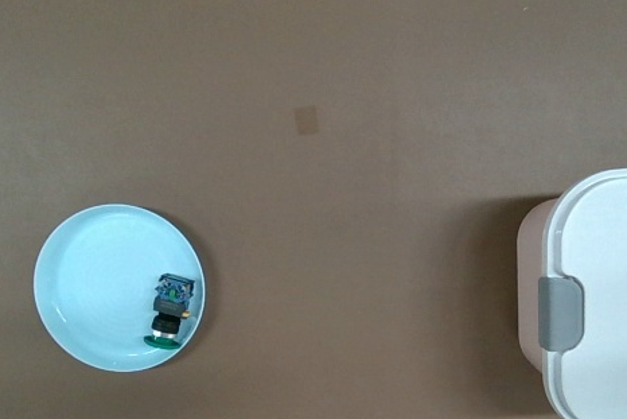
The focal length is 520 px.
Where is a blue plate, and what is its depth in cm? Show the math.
Position in the image: (102, 260)
Opposite edges: (34, 288), (205, 288)
Apparent size = 205 - 34 = 171 px
Actual size ≈ 18.6 cm
Depth = focal length × actual size / apparent size = 520 × 18.6 / 171 = 56.6 cm
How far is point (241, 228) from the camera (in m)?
0.581
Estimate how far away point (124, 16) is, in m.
0.547
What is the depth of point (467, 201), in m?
0.587
